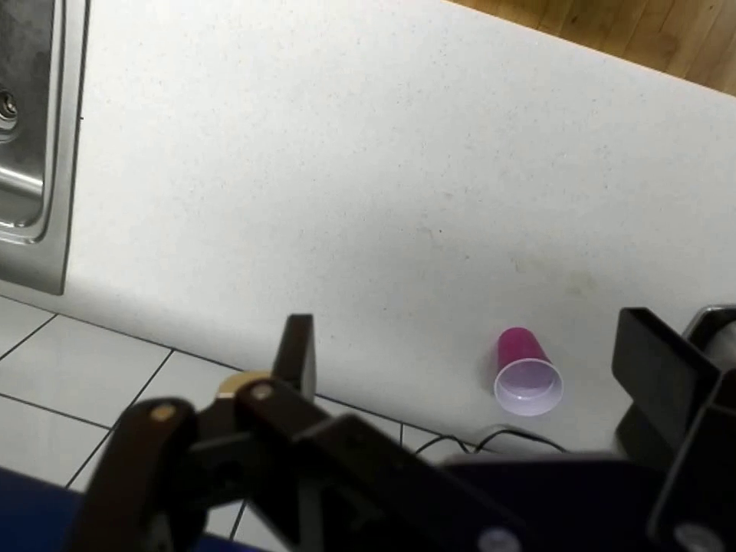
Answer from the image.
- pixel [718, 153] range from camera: 28.9 inches.
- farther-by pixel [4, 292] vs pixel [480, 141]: 6.5 inches.
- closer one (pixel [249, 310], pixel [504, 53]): Pixel [504, 53].
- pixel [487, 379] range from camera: 35.7 inches.
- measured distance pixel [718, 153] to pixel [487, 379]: 17.9 inches.
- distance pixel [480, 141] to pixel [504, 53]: 4.4 inches.
